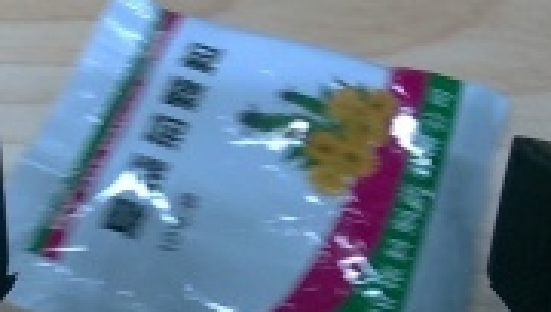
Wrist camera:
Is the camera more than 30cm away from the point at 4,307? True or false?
false
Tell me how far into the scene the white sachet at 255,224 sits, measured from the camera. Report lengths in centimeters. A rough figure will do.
Close to 12cm.
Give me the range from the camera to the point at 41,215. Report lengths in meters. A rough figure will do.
The depth is 0.12m.
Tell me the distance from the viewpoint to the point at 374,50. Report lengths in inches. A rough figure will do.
Depth: 6in.
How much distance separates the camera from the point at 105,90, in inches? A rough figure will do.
Its depth is about 5in.
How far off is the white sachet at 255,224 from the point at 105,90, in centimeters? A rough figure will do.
Best guess: 4cm.
